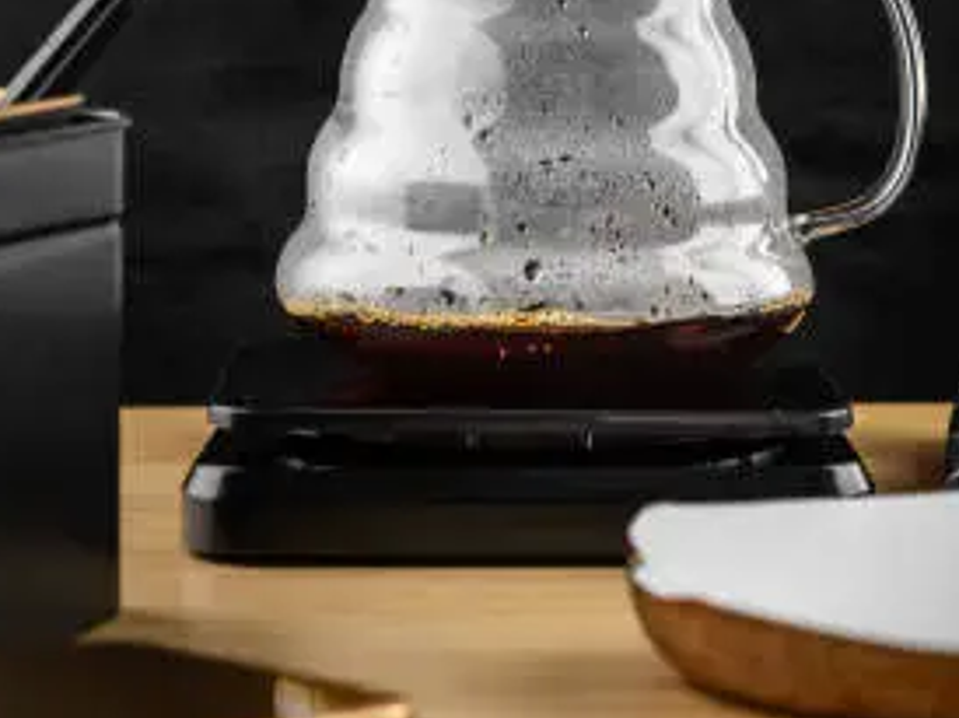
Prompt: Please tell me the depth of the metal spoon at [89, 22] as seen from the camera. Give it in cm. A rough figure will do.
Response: 104 centimetres

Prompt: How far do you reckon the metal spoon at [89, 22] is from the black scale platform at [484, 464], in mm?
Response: 139 millimetres

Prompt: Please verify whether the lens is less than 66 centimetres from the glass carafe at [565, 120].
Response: no

